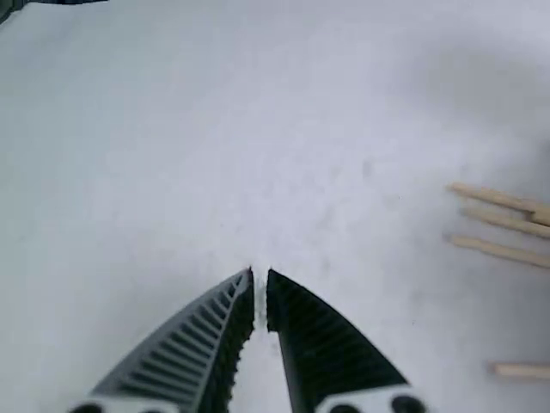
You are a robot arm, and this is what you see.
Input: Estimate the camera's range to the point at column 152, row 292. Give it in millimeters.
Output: The depth is 209 mm.
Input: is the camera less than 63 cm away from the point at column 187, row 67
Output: yes
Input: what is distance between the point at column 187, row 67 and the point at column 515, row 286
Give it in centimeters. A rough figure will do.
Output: ~24 cm
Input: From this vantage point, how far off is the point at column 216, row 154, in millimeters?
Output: It's about 245 mm away.
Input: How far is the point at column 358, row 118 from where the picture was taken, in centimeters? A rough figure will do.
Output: 24 cm or so.
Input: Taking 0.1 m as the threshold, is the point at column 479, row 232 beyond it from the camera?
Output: yes
